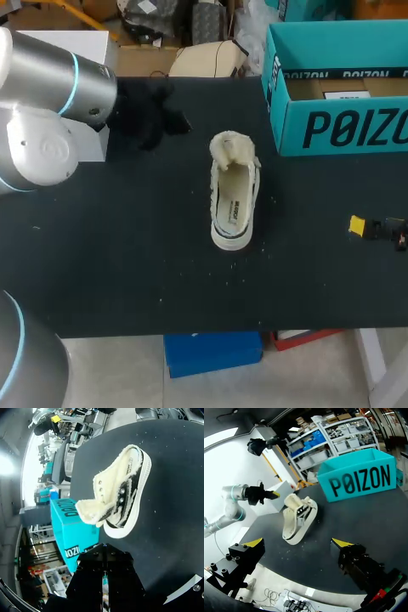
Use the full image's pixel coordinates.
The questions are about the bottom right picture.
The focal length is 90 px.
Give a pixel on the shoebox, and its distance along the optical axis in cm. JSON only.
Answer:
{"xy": [359, 478], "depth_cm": 31.7}

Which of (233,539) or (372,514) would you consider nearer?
(372,514)

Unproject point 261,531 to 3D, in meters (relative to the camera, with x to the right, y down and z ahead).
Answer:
(-0.313, 0.159, 0.577)

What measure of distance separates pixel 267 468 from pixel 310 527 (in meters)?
2.17

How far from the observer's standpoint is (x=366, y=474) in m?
0.29

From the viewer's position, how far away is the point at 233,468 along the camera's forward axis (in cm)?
123.8

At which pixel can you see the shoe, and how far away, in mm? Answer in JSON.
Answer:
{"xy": [297, 516], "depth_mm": 366}

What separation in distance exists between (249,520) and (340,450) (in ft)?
8.22

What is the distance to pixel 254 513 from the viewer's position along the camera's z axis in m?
1.64

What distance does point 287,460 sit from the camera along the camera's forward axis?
2.03 metres

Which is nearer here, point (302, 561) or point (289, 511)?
point (302, 561)

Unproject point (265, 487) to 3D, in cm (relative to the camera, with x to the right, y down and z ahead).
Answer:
(-94.8, -52.3, 189.4)

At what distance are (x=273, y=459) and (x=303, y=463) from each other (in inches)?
32.73

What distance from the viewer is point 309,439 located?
1.90 metres

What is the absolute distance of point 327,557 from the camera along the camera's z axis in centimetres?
25.5

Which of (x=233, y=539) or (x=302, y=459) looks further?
(x=302, y=459)

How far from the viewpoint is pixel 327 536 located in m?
0.31

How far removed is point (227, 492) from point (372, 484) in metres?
0.74

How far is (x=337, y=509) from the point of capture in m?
0.39
